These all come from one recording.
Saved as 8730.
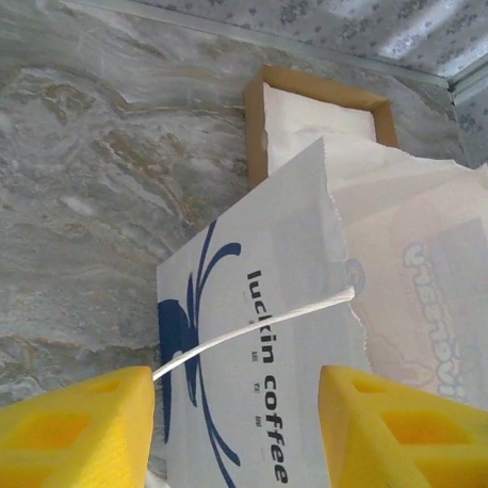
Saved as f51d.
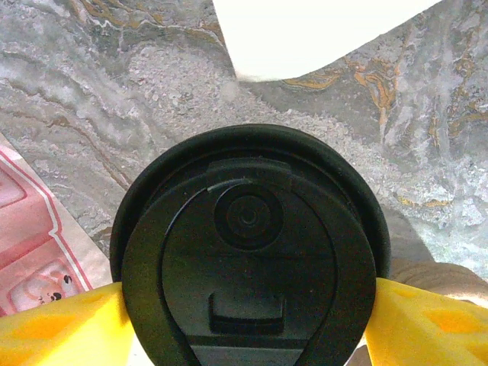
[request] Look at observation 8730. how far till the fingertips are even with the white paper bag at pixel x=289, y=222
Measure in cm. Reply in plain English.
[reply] The forward distance from the fingertips along the tool axis to the white paper bag at pixel x=289, y=222 is 12.0 cm.
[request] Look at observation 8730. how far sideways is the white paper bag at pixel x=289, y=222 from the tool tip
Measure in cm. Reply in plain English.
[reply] The side offset from the fingertips to the white paper bag at pixel x=289, y=222 works out to 2.6 cm to the right.
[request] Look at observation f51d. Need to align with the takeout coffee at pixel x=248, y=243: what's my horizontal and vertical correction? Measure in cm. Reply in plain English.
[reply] The lateral and vertical move bringing the gripper in line with the takeout coffee at pixel x=248, y=243 is 0.0 cm to the left and 2.3 cm up.
